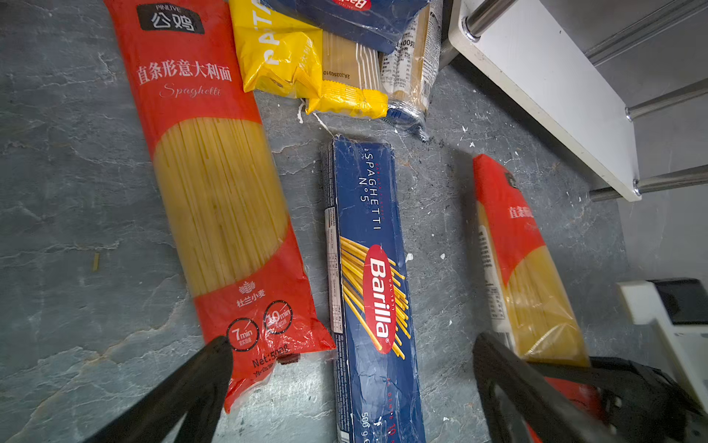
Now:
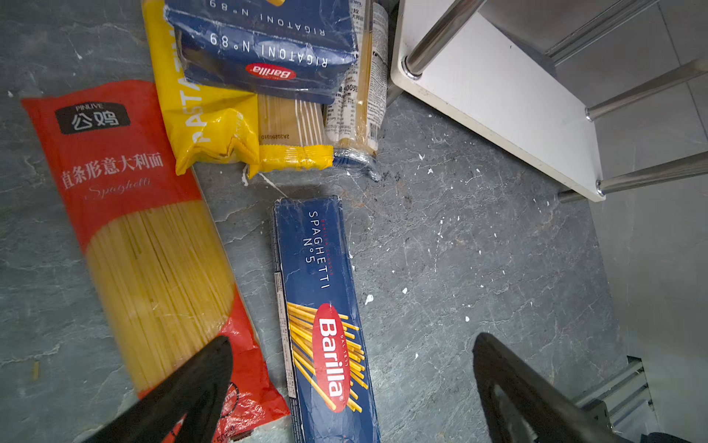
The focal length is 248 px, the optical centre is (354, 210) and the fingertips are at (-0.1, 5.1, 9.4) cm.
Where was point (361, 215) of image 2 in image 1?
[406, 173]
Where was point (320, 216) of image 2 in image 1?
[375, 159]
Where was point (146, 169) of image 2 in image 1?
[217, 80]
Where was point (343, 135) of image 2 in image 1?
[398, 87]
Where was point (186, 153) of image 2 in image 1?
[256, 71]
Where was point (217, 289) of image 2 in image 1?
[273, 211]
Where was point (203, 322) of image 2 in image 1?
[261, 240]
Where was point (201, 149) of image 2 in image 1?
[267, 72]
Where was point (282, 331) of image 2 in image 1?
[331, 267]
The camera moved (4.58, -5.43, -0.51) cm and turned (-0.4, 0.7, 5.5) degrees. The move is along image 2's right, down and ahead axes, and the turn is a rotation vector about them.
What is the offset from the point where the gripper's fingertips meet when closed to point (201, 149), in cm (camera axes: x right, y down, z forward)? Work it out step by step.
Match in image 1: (267, 72)
Lens distortion: small
Without the rotation = (267, 72) rotated by (0.4, -0.7, -5.5) degrees = (250, 78)
Parallax in y = 78 − 149 = -71 px
Pixels from centre = 78 − 210 = -132 px
Depth = (focal length × move down − pixels from centre × move ahead) / parallax = (248 × (-5.43) − (-132) × (-0.51)) / (-71) = (-1346.64 − 67.32) / (-71) = -1413.96 / (-71) = 19.9 cm
Right of the camera ≈ -12.3 cm
Down from the camera ≈ -4.6 cm
From the fingertips = (right, down, depth) − fingertips = (-12.3, -4.6, 19.9) − (-0.1, 5.1, 9.4) = (-12.2, -9.7, 10.5) cm
If I closed now, would that point be between the fingertips? no
